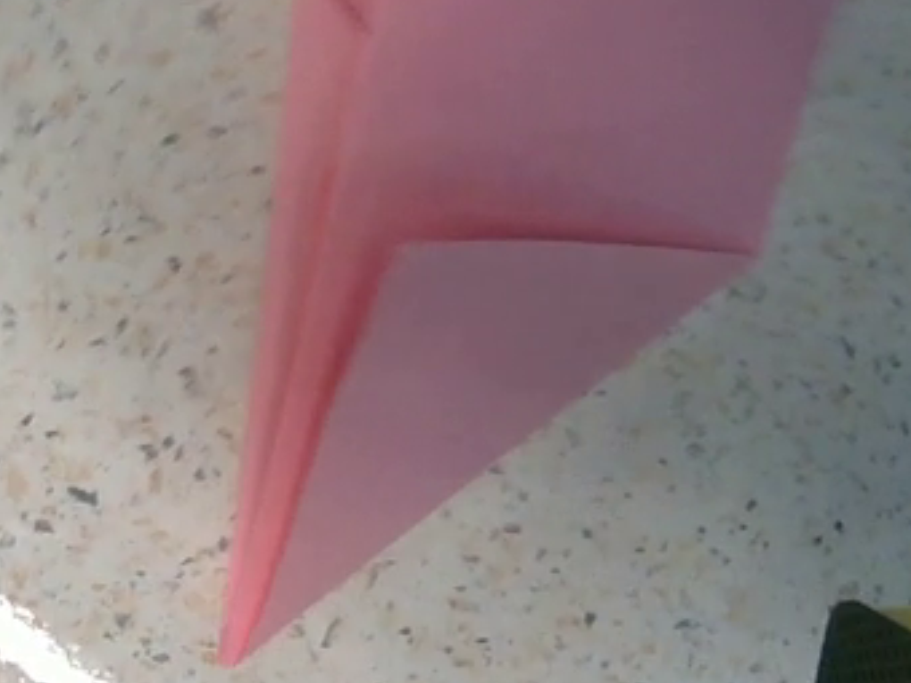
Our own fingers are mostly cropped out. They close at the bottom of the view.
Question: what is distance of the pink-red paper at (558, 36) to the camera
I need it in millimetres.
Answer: 195 mm

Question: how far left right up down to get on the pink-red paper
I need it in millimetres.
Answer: 39 mm right, 25 mm up

